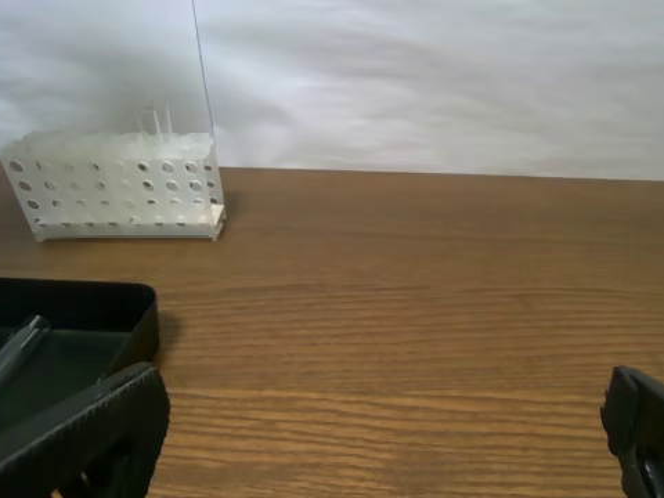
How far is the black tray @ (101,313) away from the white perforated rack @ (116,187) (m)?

0.153

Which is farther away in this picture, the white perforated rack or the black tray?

white perforated rack

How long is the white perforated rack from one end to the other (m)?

0.190

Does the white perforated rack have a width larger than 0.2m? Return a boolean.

False

